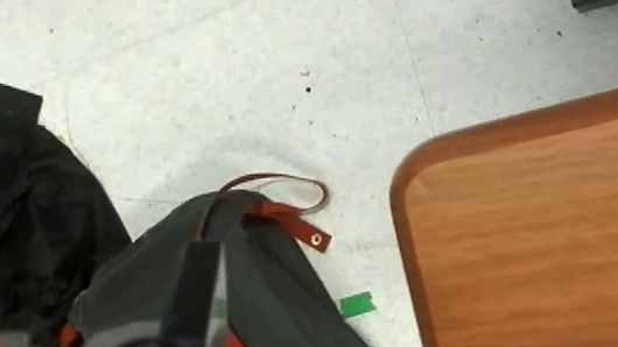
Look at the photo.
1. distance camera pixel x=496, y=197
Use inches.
9.3
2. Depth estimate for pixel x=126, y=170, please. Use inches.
45.1
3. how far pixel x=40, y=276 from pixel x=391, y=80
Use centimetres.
54.3
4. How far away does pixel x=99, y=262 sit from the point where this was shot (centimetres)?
114.0
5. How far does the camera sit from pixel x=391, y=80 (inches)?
39.7
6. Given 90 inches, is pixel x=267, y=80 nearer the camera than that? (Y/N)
Y
